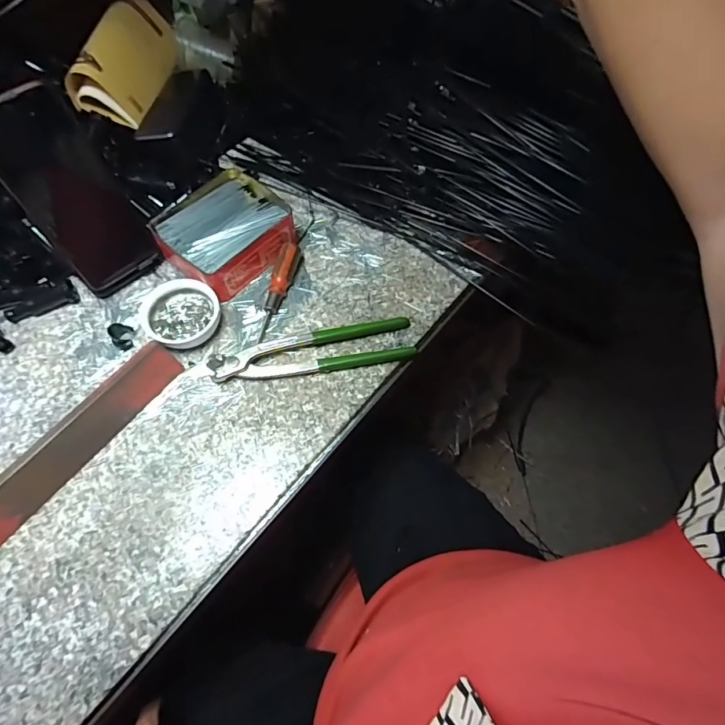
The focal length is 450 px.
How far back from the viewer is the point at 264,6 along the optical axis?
585 mm

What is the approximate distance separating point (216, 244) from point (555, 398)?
3.373 feet

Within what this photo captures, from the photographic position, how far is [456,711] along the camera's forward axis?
9.65 inches

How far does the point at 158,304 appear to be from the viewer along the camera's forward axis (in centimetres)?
46.2

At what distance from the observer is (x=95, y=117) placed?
0.50 meters

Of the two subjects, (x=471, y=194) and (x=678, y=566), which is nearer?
(x=678, y=566)

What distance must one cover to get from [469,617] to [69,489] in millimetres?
344

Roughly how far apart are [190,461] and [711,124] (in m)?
0.43

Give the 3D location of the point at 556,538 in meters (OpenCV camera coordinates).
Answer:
(0.497, 0.449, 1.152)

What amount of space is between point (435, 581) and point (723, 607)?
27.0cm

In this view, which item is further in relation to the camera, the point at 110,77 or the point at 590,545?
the point at 590,545

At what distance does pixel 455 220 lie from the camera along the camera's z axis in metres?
0.53

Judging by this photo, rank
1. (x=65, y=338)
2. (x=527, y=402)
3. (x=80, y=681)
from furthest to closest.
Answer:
(x=527, y=402) → (x=65, y=338) → (x=80, y=681)

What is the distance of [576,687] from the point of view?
204 millimetres

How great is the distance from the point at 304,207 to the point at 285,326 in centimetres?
16.9

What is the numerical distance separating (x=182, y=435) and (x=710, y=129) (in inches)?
17.08

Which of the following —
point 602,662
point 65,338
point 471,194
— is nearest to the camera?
point 602,662

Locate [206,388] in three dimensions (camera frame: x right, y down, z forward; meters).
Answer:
(-0.150, 0.025, 0.437)

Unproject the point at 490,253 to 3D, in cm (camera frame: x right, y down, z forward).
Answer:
(15.0, -12.8, 53.0)

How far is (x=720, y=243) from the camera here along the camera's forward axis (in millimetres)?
253

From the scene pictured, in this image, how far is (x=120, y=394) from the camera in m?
0.42

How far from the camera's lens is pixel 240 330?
18.32 inches
